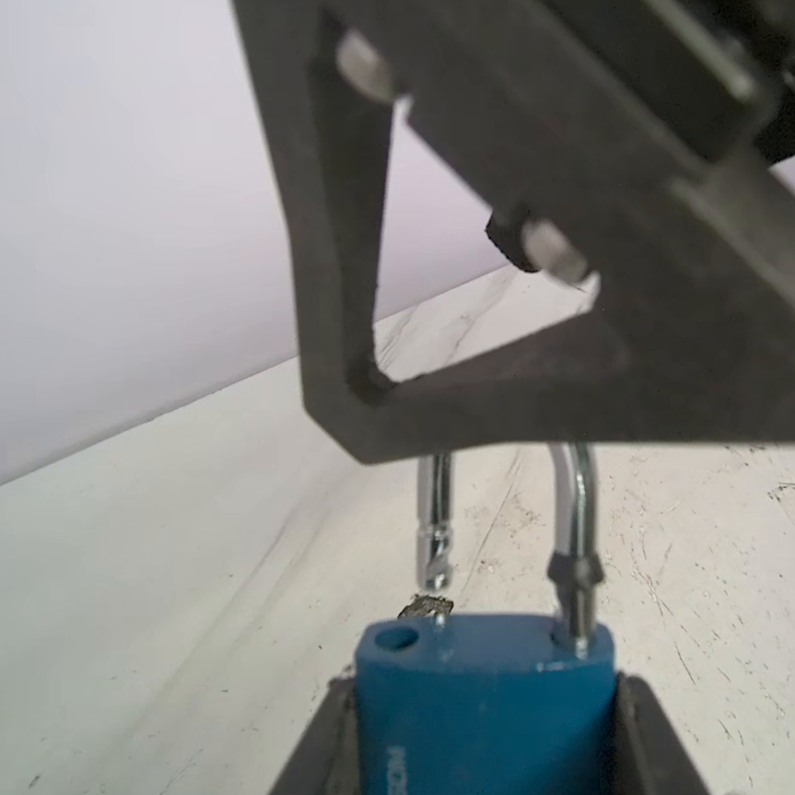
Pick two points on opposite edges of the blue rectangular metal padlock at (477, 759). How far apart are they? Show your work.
Real size ≈ 3.5 cm
Edge pixels: (359, 759), (610, 759)
Apparent size = 610 - 359 = 251 px
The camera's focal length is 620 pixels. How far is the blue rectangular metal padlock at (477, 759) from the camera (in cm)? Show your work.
Depth = focal length · real size / apparent size = 620 · 3.5 / 251 = 8.6 cm
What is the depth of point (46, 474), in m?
0.453
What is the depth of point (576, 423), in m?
0.066
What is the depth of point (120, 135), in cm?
42.5
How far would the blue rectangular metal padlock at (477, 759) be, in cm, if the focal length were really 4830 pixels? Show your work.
Depth = focal length · real size / apparent size = 4830 · 3.5 / 251 = 67.4 cm
